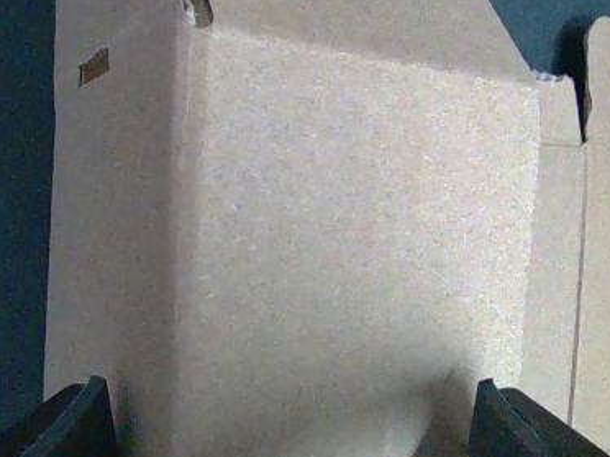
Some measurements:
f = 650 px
Where do I need to move, side to side and up and down, to be pointing at the cardboard @ x=328, y=197? Roughly is fine.
Right: 0.00 meters, up: 0.04 meters
